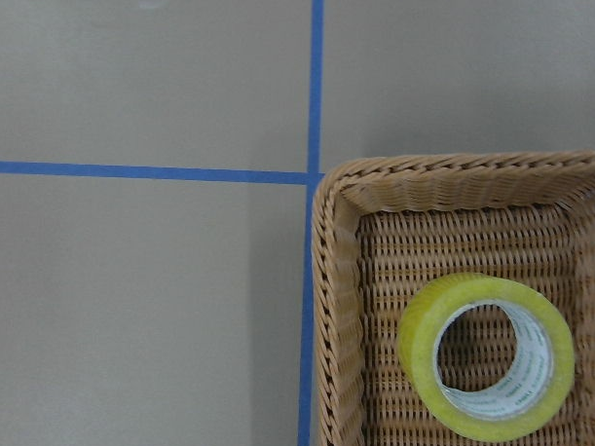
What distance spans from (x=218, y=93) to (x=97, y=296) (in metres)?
0.199

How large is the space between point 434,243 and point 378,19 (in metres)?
0.196

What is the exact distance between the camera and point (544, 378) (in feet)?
1.025

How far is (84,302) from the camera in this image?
37.8cm

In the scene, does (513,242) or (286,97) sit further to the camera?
(286,97)

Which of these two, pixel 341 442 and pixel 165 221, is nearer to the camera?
pixel 341 442

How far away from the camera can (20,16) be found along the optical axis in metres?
0.392

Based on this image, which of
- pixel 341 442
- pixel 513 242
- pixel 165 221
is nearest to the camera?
pixel 341 442

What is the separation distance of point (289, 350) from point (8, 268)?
0.813 ft

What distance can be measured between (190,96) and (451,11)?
0.766 feet

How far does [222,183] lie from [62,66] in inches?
6.79

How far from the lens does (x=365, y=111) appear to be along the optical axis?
1.257 ft

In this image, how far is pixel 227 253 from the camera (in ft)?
1.239

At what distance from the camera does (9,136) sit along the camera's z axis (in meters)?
0.387

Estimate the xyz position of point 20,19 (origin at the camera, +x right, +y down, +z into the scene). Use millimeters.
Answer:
(-241, -177, 392)

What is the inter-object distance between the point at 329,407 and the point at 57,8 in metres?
0.397

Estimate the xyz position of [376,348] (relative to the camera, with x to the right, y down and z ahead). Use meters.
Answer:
(0.063, 0.100, 0.359)

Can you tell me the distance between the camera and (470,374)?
1.180ft

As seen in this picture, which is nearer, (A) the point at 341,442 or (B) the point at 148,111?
(A) the point at 341,442

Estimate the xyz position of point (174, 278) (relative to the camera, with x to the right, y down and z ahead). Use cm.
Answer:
(-10.3, 4.6, 37.7)

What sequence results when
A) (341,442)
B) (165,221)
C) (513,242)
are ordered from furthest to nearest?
(165,221) → (513,242) → (341,442)

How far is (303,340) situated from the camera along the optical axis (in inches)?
14.65

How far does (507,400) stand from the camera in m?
0.325
